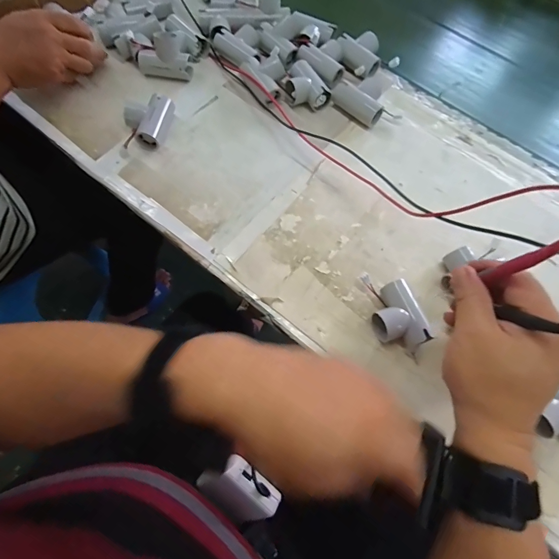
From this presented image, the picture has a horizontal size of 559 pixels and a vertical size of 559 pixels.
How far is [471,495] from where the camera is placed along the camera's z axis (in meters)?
0.24

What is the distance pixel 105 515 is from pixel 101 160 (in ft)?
1.40

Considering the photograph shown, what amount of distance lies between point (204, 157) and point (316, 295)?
0.26 m

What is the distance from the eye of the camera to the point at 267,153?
1.662 ft

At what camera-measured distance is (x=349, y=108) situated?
529 mm

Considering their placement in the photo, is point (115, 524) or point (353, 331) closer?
point (115, 524)

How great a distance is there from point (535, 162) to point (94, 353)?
0.62 m

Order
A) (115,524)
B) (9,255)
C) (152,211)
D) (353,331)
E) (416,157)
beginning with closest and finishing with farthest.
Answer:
(115,524) < (353,331) < (152,211) < (416,157) < (9,255)

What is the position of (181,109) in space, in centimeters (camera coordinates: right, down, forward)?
(-14.6, -25.3, 52.8)

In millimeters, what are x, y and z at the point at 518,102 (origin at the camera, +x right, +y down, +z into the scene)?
(405, -300, 602)

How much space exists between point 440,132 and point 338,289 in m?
0.30

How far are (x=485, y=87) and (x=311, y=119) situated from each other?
323mm

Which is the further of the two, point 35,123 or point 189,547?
point 35,123

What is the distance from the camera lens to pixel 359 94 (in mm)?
516

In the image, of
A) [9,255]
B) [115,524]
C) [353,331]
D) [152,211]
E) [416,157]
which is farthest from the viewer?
[9,255]

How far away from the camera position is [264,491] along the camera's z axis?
0.35 metres

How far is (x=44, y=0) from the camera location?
554 mm

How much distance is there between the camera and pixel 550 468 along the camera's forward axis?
0.36 meters

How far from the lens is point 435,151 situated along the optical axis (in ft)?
1.71

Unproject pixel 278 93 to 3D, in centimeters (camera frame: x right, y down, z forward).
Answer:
(-0.1, -27.8, 53.2)

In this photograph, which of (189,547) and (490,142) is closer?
(189,547)

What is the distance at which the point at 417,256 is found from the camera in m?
0.45

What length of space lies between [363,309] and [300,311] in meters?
0.08
